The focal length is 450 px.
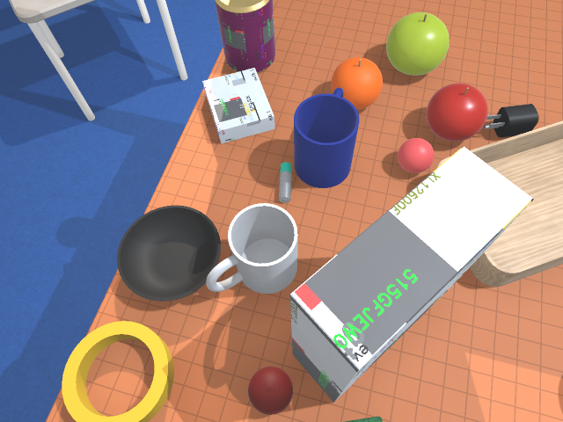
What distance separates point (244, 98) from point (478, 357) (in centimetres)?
40.9

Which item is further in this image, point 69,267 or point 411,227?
point 69,267

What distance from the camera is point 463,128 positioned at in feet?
1.765

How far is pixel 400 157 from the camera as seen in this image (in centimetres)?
54.3

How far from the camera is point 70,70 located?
1799 mm

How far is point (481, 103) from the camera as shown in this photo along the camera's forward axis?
0.534m

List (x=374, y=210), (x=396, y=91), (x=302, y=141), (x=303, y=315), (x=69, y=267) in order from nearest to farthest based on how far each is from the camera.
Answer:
(x=303, y=315), (x=302, y=141), (x=374, y=210), (x=396, y=91), (x=69, y=267)

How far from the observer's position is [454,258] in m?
0.292

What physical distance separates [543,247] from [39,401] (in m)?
1.281

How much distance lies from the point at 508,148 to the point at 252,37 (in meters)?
0.348

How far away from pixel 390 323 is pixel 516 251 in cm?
30.7

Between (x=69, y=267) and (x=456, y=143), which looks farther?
(x=69, y=267)

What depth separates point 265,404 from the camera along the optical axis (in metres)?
0.409

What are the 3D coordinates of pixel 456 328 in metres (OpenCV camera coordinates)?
(0.182, 0.123, 0.472)

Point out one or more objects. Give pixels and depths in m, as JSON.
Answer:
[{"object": "plug", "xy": [514, 120], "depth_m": 0.553}, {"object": "ball", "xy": [270, 390], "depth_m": 0.409}]

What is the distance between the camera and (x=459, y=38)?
2.200 ft

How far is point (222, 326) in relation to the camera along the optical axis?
1.577 ft

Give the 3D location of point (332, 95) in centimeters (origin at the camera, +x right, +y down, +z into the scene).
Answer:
(5.7, -13.1, 51.0)
